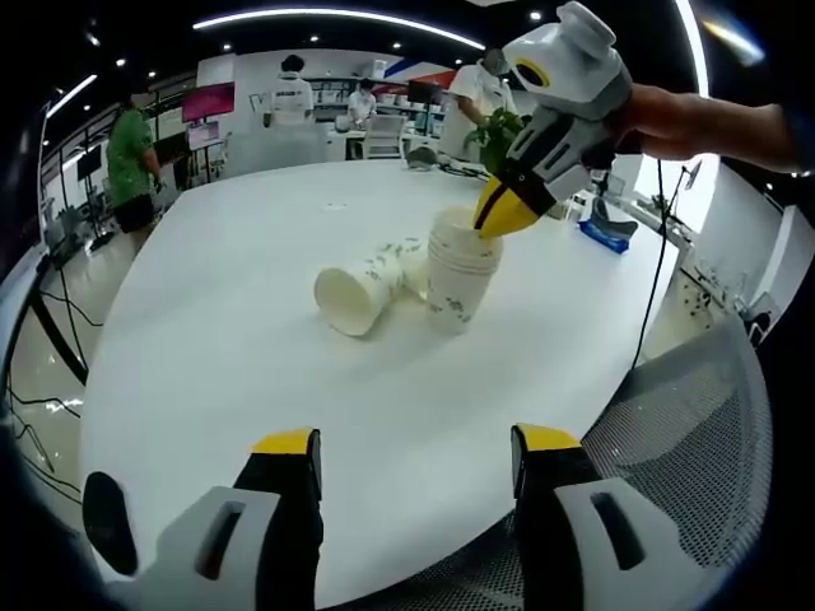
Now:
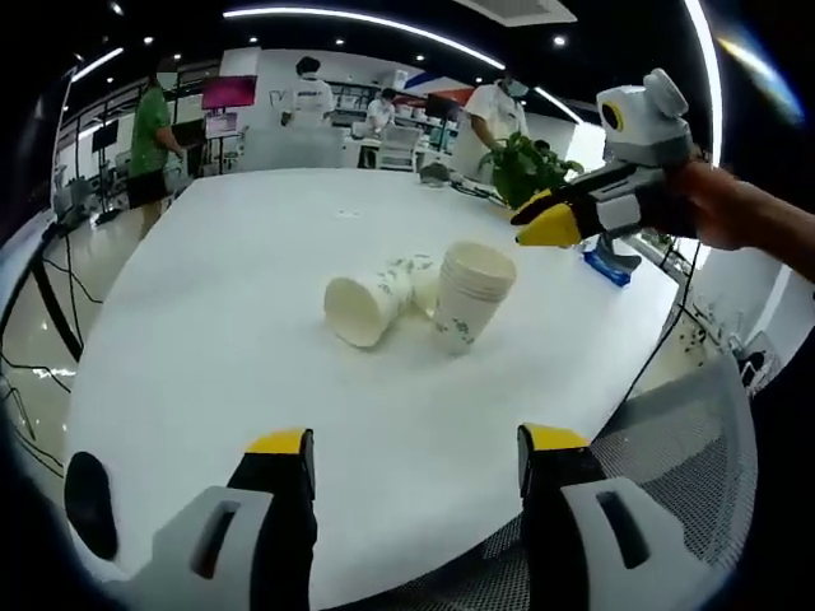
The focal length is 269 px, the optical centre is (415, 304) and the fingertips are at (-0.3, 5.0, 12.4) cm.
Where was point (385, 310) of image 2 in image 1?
[375, 296]
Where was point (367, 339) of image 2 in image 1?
[360, 327]
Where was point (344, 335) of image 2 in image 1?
[337, 325]
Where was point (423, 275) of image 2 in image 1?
[412, 258]
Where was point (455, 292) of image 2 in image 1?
[444, 269]
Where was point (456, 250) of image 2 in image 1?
[440, 226]
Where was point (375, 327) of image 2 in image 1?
[366, 315]
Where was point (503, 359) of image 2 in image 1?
[501, 335]
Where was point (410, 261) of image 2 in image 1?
[399, 245]
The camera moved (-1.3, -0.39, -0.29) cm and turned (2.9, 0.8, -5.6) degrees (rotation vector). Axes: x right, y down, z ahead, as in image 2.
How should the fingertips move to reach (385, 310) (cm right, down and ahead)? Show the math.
Same point in image 1: (375, 296)
Lens distortion: small
With the camera's turn undone = (375, 296) rotated by (-2.9, -0.8, 5.6) degrees = (371, 306)
Disparity in x = 371 − 385 = -14 px
Pixels from centre = 371 − 415 = -44 px
Depth = (focal length × move right − pixels from centre × move ahead) ÷ disparity = (269 × (-1.3) − (-44) × (-0.29)) ÷ (-14) = (-349.7 − 12.76) ÷ (-14) = -362.46 ÷ (-14) = 25.9 cm
Right of the camera = (x − centre x) × depth ÷ focal length = (385 − 415) × 25.9 ÷ 269 = -2.9 cm
Down from the camera = (y − centre y) × depth ÷ focal length = (310 − 304) × 25.9 ÷ 269 = 0.6 cm
From the fingertips = (right, down, depth) − fingertips = (-2.9, 0.6, 25.9) − (-0.3, 5.0, 12.4) = (-2.6, -4.4, 13.5) cm
Is that point where the fingertips would close? no
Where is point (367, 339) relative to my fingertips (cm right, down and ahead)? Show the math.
Same point in image 1: (360, 327)
Lens distortion: small
With the camera's turn undone = (360, 327) rotated by (-2.9, -0.8, 5.6) degrees = (353, 335)
Disparity in x = 353 − 367 = -14 px
Pixels from centre = 353 − 415 = -62 px
Depth = (focal length × move right − pixels from centre × move ahead) ÷ disparity = (269 × (-1.3) − (-62) × (-0.29)) ÷ (-14) = (-349.7 − 17.98) ÷ (-14) = -367.68 ÷ (-14) = 26.3 cm
Right of the camera = (x − centre x) × depth ÷ focal length = (367 − 415) × 26.3 ÷ 269 = -4.7 cm
Down from the camera = (y − centre y) × depth ÷ focal length = (339 − 304) × 26.3 ÷ 269 = 3.4 cm
From the fingertips = (right, down, depth) − fingertips = (-4.7, 3.4, 26.3) − (-0.3, 5.0, 12.4) = (-4.4, -1.6, 13.9) cm
Is that point where the fingertips would close? no
